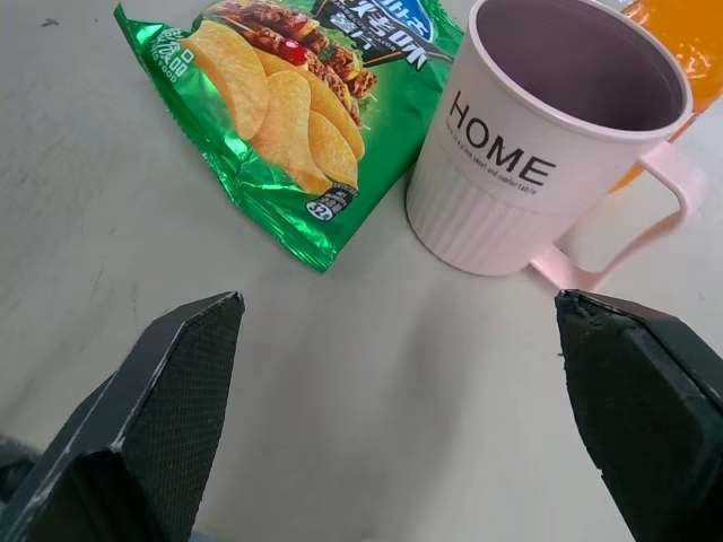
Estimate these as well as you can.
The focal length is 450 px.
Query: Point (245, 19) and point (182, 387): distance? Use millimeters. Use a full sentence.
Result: Measured in 3D, the distance from point (245, 19) to point (182, 387) is 197mm.
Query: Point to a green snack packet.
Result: (299, 102)
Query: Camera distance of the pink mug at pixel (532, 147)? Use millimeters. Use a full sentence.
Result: By my estimate, the pink mug at pixel (532, 147) is 145mm from the camera.
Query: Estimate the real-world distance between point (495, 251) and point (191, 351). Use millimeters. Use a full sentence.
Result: The distance separating point (495, 251) and point (191, 351) is roughly 147mm.
